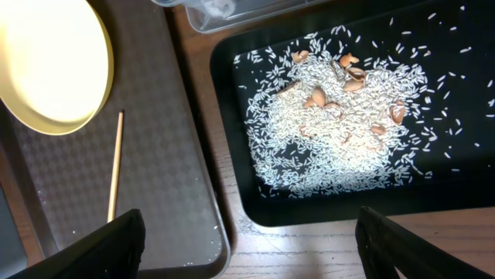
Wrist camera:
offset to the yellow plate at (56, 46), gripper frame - left: 24.2 cm; up: 4.6 cm; forward: 26.1 cm
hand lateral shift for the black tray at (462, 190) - right: 20.0 cm
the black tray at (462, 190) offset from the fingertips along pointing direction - 11.8 cm
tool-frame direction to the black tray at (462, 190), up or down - down
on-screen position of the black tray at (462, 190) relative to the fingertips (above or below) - above
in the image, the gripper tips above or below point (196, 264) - above
